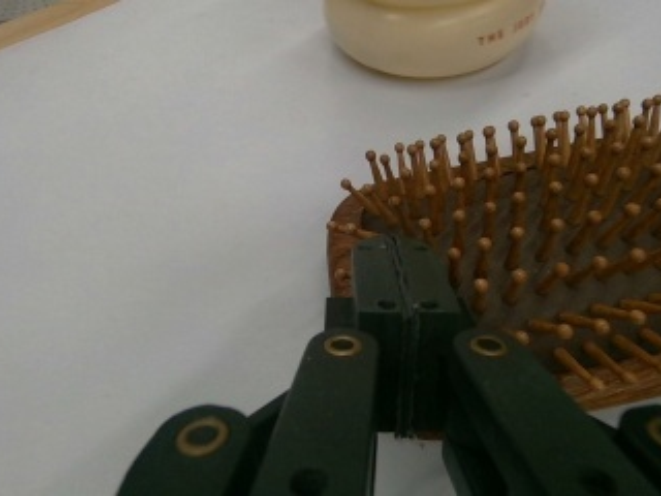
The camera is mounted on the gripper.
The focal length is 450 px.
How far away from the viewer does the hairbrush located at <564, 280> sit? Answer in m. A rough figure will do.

Around 0.10 meters.

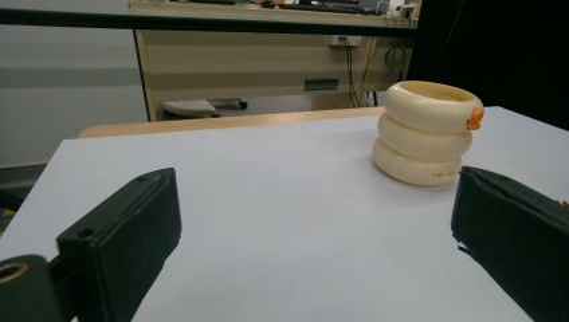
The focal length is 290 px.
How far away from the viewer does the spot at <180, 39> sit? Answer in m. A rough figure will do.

Around 1.27 meters.

